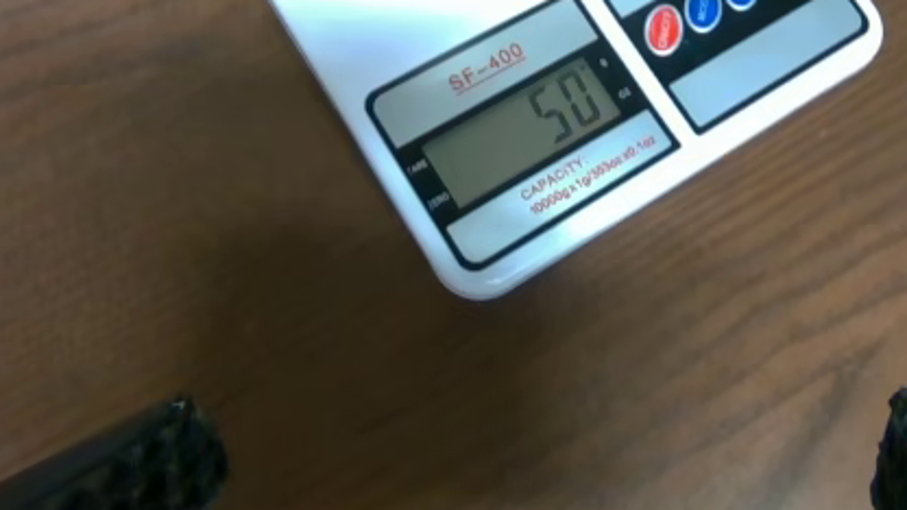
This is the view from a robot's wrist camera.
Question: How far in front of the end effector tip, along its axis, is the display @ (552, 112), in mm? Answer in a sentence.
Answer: The approach-axis offset between the TCP and the display @ (552, 112) is 111 millimetres.

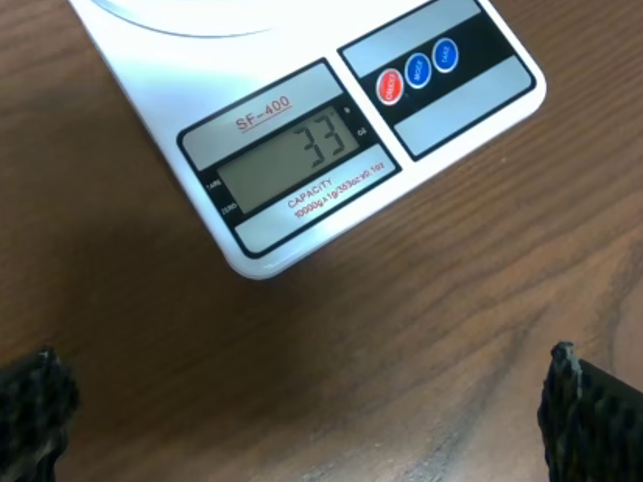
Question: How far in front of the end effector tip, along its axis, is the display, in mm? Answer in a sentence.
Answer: The approach-axis offset between the TCP and the display is 112 millimetres.

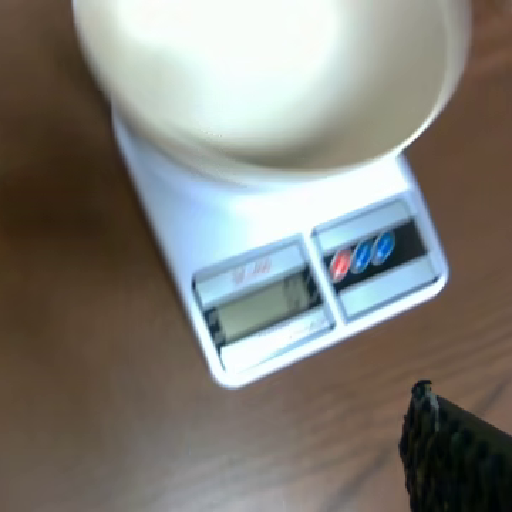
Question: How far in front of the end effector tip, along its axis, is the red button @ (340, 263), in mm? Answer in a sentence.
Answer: The approach-axis offset between the TCP and the red button @ (340, 263) is 162 millimetres.

